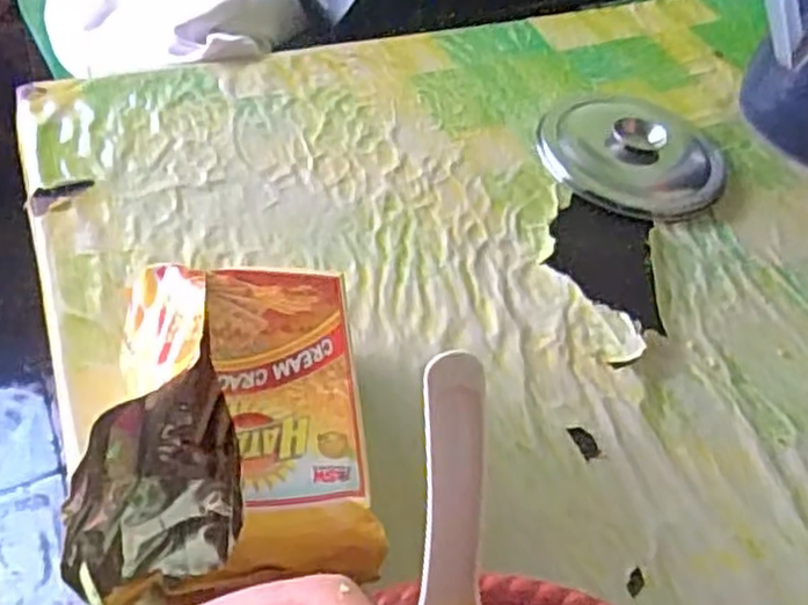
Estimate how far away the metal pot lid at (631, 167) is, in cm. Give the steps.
Edge pixels: (537, 129), (724, 187)
Actual size ~ 14.4 cm
Size in the image = sqrt((724 - 537)**2 + (187 - 129)**2) = 196 px
Focal length ~ 790 px
Distance = focal length * actual size / size in the image = 790 * 14.4 / 196 = 58.0 cm
